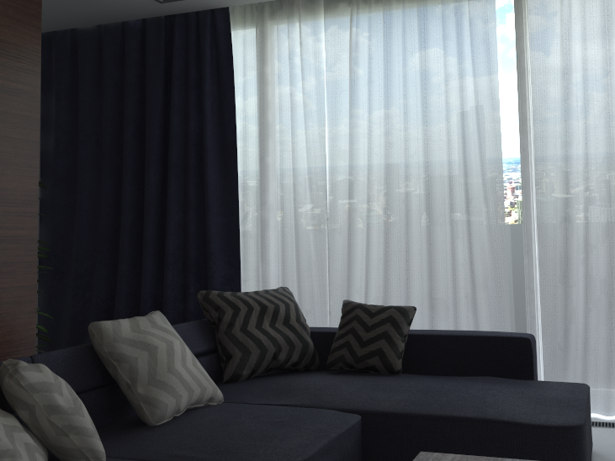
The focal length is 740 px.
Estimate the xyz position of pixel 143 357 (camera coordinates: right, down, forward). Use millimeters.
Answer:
(-618, 479, 2888)

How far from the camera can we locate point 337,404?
3142 millimetres

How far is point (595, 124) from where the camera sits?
410 centimetres

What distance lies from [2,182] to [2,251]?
0.34 metres

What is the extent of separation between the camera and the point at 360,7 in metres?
4.64

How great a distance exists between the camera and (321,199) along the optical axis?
15.5ft

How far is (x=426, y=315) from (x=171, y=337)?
6.24ft

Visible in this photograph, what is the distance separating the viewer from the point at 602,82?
4.03 meters

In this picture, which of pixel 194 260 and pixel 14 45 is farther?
pixel 194 260

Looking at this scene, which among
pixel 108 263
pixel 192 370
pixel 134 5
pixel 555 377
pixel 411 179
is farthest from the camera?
pixel 108 263

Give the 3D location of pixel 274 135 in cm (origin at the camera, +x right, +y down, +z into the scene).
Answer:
(-22, -63, 491)

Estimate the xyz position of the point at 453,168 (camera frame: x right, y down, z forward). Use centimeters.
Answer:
(87, -37, 441)

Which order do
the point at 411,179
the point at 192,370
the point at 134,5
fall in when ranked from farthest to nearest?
the point at 134,5, the point at 411,179, the point at 192,370

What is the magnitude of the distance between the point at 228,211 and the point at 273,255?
0.42 metres

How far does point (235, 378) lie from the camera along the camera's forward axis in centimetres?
364

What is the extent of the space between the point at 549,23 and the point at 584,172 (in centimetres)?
89

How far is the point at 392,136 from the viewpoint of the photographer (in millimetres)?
4538

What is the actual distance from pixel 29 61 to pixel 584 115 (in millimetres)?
3037

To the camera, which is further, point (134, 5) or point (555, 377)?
point (134, 5)

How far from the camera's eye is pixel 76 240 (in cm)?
533

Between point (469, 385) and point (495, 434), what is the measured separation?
51 cm

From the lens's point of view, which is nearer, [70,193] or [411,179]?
[411,179]

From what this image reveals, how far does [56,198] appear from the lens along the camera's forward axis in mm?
5409
